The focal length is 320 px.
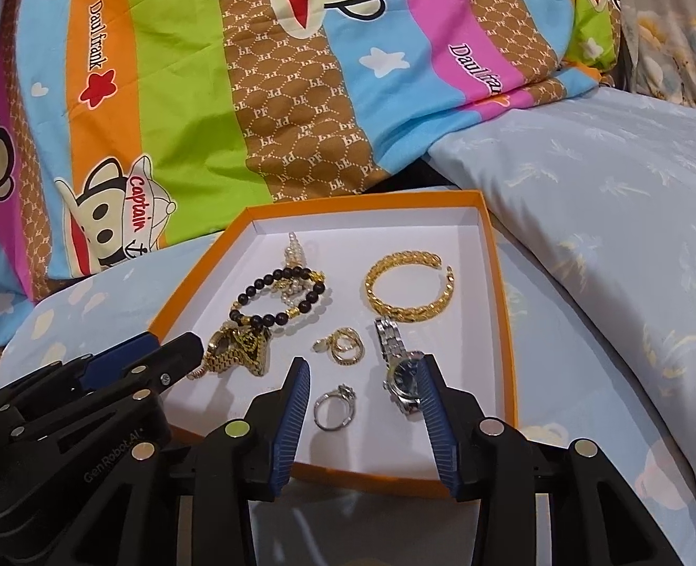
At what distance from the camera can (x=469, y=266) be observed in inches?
8.22

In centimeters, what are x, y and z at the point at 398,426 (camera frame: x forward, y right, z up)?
(14.0, 2.3, -6.7)

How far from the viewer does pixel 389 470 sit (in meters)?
0.124

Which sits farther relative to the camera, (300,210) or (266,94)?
(266,94)

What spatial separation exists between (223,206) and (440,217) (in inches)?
10.69

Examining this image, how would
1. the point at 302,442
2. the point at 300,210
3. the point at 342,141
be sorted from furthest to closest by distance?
the point at 342,141, the point at 300,210, the point at 302,442

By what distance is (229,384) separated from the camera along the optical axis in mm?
178

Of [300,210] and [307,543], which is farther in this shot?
[300,210]

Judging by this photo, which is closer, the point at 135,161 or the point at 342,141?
the point at 342,141

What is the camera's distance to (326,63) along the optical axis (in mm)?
359

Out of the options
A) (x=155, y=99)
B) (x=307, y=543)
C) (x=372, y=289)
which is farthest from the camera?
(x=155, y=99)

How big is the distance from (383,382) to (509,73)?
460mm

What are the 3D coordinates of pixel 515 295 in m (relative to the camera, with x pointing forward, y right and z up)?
(0.182, 0.103, -0.007)

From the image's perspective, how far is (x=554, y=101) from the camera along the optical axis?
0.391 meters

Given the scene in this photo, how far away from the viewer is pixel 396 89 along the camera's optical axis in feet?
1.178

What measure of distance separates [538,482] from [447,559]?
6.4 centimetres

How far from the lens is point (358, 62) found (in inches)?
14.33

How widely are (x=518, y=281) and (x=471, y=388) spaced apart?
85mm

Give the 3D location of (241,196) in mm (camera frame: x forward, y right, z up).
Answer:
(384, -135, 108)

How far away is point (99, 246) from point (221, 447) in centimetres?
44.4

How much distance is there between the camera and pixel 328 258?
249 millimetres

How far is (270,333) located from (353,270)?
73 mm

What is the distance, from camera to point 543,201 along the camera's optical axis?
7.62 inches
